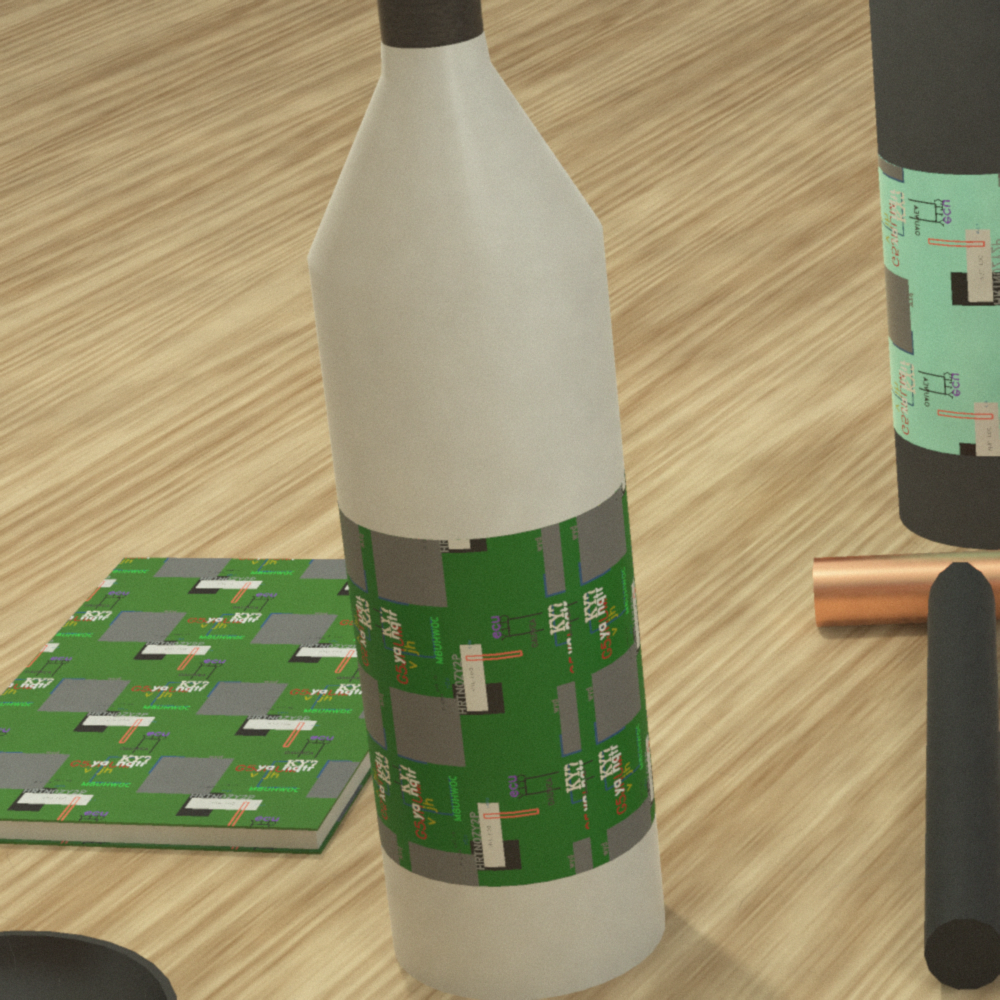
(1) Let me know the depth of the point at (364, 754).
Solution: 1.185 meters.
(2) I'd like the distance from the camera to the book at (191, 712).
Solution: 1.233 meters.
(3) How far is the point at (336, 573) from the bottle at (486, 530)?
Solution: 0.374 meters.
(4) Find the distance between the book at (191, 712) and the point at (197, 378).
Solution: 0.412 meters.
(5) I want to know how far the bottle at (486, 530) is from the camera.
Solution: 0.976 meters.
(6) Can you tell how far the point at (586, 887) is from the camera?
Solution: 1.025 meters.
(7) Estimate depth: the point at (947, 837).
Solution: 1.054 meters.
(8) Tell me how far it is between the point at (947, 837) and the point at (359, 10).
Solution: 1.370 meters.
